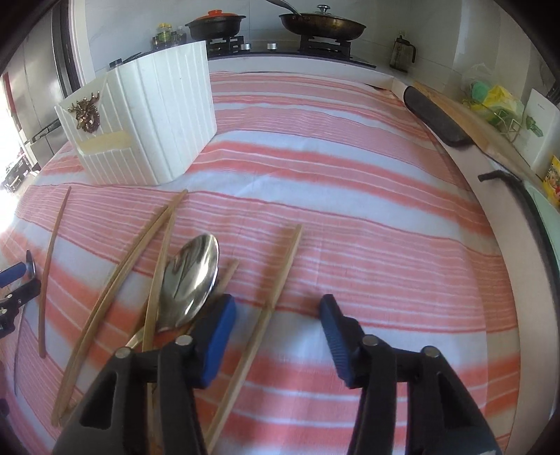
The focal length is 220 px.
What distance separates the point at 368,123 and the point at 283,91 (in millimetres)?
179

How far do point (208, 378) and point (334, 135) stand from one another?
259 millimetres

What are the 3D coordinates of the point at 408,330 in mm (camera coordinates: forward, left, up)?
(107, -83, -55)

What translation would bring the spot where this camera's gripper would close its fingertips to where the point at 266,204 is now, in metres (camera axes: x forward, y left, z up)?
(0.034, 0.008, 0.065)

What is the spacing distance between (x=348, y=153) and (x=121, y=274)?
0.782ft

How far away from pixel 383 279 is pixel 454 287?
2.66 inches

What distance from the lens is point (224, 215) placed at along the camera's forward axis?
15.8 cm

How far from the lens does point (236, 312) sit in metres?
0.12

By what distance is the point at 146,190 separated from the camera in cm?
17.6

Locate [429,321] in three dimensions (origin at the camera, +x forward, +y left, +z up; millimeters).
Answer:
(109, -101, -53)

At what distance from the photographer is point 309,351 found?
104mm

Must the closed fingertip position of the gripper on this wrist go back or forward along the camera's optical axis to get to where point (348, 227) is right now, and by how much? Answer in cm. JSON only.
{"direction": "forward", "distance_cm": 2.2}

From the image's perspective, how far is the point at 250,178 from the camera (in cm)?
18.1

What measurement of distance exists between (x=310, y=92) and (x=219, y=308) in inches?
16.21

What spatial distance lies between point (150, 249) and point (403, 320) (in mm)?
181

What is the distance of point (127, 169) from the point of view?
0.539 feet

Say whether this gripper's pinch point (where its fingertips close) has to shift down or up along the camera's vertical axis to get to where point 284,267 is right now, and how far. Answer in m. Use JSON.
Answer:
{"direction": "up", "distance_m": 0.021}

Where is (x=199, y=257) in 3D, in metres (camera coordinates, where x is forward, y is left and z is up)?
(0.113, 0.042, -0.009)

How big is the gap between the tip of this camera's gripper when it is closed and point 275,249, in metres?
0.03

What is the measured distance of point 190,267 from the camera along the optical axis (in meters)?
0.11

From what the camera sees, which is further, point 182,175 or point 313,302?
point 182,175

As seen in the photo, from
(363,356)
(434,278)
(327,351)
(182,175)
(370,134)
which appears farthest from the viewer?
(370,134)

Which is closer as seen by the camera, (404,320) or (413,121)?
(404,320)

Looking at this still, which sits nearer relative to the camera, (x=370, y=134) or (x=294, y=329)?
(x=294, y=329)

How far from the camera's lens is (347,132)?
23.5 cm

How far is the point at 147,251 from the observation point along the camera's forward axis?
140 mm

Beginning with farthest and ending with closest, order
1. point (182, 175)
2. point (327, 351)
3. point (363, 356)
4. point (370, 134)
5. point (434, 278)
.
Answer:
1. point (370, 134)
2. point (182, 175)
3. point (434, 278)
4. point (327, 351)
5. point (363, 356)
